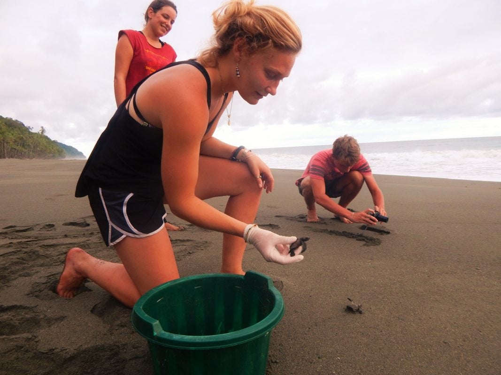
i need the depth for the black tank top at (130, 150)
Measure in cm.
131.5 centimeters
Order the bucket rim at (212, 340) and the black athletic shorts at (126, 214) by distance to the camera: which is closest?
the bucket rim
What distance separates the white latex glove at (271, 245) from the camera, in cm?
116.5 centimeters
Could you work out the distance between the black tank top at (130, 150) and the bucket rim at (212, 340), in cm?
69.6 centimeters
